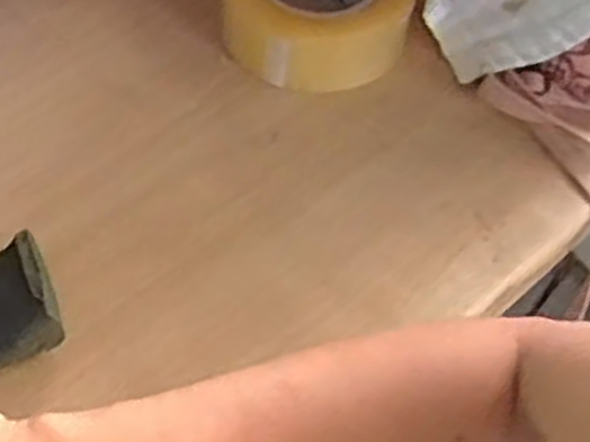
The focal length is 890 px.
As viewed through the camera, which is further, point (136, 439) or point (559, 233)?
point (559, 233)

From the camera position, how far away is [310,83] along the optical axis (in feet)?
2.114

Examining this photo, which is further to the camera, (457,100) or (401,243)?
(457,100)

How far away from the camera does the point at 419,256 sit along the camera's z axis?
0.584m

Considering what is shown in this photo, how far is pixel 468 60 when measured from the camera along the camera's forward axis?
675 mm

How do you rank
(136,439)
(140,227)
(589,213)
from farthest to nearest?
(589,213) → (140,227) → (136,439)

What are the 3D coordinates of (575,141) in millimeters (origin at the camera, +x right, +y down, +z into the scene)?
(182, -53, 630)

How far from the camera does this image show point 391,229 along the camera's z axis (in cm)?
59.9

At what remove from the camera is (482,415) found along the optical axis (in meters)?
0.370

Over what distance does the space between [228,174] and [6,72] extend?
0.634 ft

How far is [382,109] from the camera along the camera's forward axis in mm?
646

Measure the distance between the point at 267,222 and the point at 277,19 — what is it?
147mm

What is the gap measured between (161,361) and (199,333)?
29 mm

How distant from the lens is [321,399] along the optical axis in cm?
35.4

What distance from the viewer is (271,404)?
1.145 ft

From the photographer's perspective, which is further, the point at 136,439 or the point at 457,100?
the point at 457,100

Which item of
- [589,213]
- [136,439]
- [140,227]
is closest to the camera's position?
[136,439]

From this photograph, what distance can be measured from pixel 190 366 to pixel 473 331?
0.185 m

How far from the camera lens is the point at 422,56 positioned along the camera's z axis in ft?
2.187

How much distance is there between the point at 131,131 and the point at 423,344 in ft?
1.011

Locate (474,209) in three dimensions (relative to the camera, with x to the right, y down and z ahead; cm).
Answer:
(11.4, -0.8, 60.9)

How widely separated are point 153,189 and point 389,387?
27.4 centimetres

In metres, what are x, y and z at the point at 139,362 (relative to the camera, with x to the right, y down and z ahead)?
(-0.092, 0.084, 0.520)
